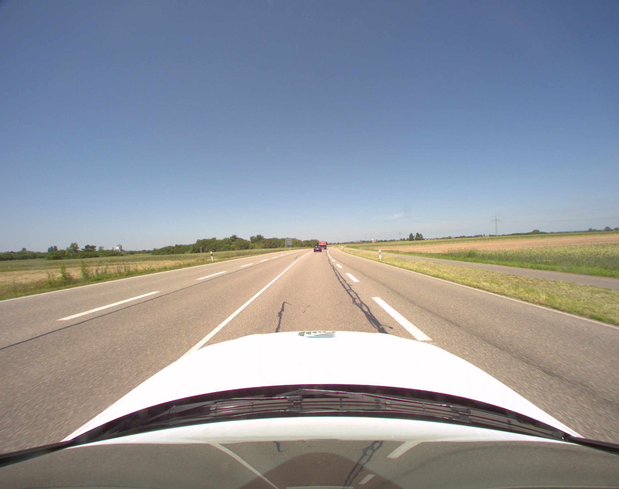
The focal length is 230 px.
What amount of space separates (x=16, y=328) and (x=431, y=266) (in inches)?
723

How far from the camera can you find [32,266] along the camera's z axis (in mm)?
55913

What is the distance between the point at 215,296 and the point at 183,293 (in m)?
1.45

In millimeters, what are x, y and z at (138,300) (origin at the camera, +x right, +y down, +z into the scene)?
(-5070, 1648, 6707)

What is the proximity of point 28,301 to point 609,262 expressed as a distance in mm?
22831

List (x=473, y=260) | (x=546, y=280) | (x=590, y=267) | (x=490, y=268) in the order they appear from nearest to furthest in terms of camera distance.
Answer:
(x=546, y=280)
(x=590, y=267)
(x=490, y=268)
(x=473, y=260)

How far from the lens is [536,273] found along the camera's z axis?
37.1ft

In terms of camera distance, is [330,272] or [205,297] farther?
[330,272]

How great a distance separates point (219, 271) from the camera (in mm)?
14126

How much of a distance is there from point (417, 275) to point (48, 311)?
41.6 ft

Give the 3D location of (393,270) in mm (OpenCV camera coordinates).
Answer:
(4647, 1578, 13515)

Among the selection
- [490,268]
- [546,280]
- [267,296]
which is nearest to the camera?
[267,296]

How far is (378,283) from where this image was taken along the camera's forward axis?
9120mm

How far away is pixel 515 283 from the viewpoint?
360 inches

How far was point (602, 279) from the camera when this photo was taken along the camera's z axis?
9031 millimetres

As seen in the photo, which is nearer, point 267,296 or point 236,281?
point 267,296

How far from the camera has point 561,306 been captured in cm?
543

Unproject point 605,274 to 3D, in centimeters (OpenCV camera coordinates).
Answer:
(1221, 131, 968)

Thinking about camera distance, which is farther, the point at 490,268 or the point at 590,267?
the point at 490,268

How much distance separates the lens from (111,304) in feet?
20.3

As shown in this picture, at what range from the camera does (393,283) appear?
902cm

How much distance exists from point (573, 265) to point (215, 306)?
17083 millimetres

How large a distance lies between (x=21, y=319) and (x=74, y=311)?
31.7 inches
